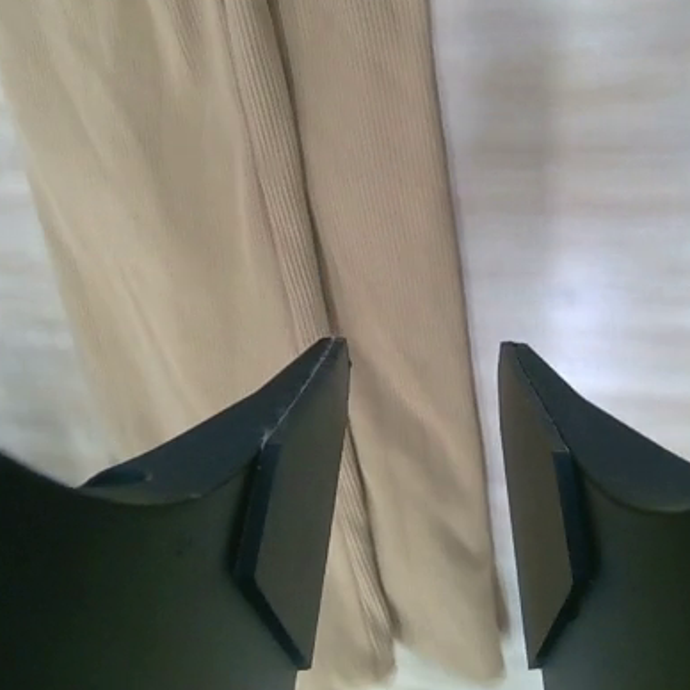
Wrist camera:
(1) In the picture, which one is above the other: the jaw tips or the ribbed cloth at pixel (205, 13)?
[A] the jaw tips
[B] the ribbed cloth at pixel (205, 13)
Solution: [B]
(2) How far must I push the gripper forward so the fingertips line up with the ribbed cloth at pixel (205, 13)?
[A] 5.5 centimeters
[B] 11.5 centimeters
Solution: [B]
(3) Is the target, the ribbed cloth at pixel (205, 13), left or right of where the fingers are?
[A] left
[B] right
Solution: [A]
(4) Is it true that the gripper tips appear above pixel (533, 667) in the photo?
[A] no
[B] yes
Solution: [B]
